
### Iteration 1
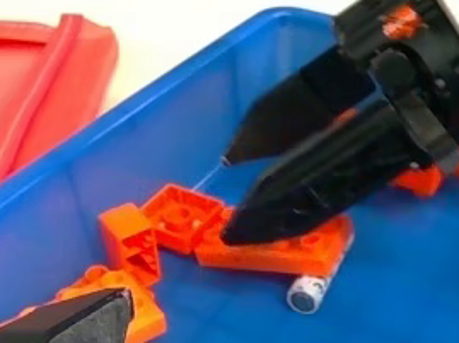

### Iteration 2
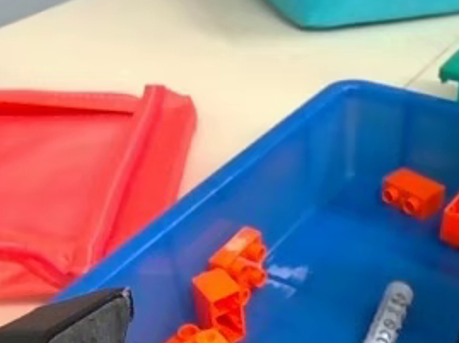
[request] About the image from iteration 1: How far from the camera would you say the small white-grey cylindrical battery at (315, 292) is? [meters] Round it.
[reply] 0.26m
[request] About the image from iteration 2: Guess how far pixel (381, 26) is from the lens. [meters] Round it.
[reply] 0.66m
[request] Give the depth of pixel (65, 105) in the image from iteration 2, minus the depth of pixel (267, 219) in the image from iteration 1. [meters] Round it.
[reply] 0.24m
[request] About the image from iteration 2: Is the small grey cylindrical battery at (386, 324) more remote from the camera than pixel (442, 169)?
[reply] no
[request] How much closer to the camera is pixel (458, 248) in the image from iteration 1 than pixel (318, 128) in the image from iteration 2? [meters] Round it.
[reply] 0.08m
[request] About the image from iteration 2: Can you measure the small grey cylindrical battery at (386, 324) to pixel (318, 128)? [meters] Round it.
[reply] 0.13m
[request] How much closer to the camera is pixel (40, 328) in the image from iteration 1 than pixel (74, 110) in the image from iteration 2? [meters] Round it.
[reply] 0.41m
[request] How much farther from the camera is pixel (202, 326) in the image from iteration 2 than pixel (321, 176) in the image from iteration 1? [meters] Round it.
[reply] 0.07m
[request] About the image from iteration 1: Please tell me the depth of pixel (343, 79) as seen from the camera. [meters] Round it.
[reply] 0.29m
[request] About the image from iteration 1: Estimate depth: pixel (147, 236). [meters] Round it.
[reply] 0.27m
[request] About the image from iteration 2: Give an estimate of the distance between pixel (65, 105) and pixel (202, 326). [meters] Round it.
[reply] 0.24m
